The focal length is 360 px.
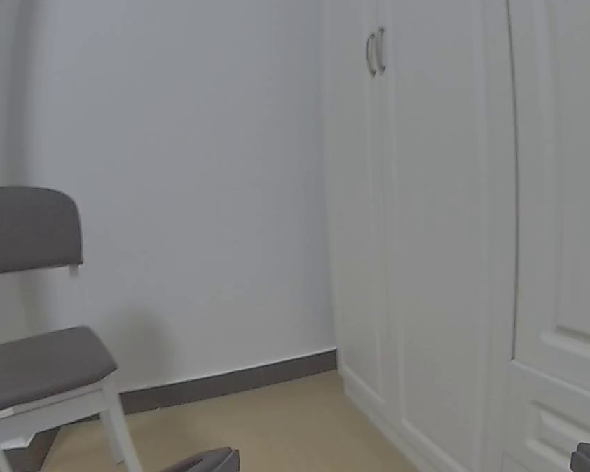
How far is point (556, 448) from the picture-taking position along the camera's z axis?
371 mm

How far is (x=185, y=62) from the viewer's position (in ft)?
4.11

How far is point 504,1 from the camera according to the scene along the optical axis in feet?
1.40

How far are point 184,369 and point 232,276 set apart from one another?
38.5cm

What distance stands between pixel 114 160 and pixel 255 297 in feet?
2.23

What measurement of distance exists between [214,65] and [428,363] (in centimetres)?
119.5

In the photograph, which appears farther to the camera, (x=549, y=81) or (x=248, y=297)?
(x=248, y=297)

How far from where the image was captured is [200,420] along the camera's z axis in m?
1.19

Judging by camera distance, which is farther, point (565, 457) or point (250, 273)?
point (250, 273)

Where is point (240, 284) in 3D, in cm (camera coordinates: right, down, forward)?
(-20.1, 17.3, 135.2)

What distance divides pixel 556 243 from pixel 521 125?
171mm

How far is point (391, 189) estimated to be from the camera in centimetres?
79.3

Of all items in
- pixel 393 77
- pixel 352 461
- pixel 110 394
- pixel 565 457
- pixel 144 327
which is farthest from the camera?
pixel 144 327

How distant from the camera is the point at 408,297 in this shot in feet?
2.46

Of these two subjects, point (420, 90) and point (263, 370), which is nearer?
point (420, 90)

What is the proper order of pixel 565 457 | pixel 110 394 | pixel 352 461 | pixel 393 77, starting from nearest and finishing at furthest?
pixel 565 457 < pixel 110 394 < pixel 393 77 < pixel 352 461

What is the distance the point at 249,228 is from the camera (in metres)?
1.35

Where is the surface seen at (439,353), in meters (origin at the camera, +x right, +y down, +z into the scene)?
(0.278, 0.232, 0.651)

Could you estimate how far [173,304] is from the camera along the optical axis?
1291mm

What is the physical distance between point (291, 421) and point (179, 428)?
384 millimetres

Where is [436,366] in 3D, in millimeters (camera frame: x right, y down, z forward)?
(277, 264, 665)

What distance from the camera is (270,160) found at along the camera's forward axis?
1355 millimetres

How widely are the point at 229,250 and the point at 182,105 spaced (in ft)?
1.73
